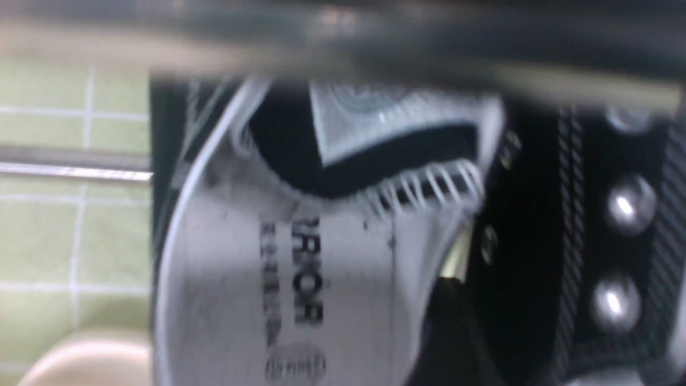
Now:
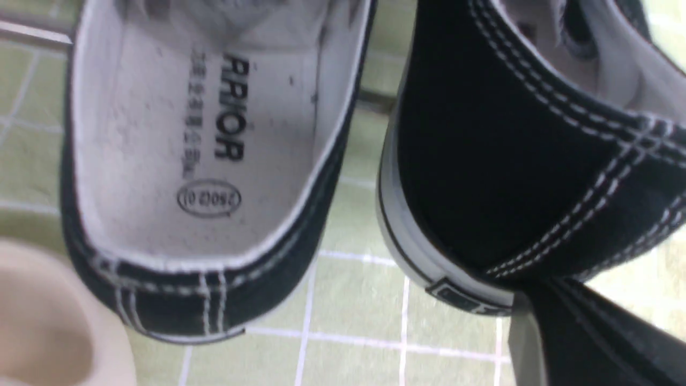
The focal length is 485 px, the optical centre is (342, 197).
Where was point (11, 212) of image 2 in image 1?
[107, 297]
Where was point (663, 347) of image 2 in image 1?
on the gripper
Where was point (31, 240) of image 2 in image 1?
[132, 322]
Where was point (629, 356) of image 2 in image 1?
on the gripper
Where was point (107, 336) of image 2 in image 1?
out of view
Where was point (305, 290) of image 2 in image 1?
hidden
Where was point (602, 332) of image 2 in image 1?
on the gripper
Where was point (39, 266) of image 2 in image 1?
[147, 362]
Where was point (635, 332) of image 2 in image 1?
on the gripper
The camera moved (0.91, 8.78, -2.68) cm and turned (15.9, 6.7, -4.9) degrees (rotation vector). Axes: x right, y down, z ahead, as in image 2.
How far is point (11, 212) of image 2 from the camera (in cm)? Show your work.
In image 1: (107, 297)
Lens distortion: small
With the camera's turn undone = (107, 297) rotated by (-15.9, -6.7, 4.9) degrees = (-13, 436)
Shift in y = 436 - 212 = 224 px
Pixels from centre = 436 - 197 = 239 px
Depth = (focal length * move down - pixels from centre * move ahead) / shift = (485 * 8.78 - 239 * (-2.68)) / 224 = (4258.3 - (-640.52)) / 224 = 4898.82 / 224 = 21.9 cm
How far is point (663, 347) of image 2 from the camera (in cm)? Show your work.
In image 1: it moves with the camera, so can't triangulate
Depth by eye ≈ 8.3 cm
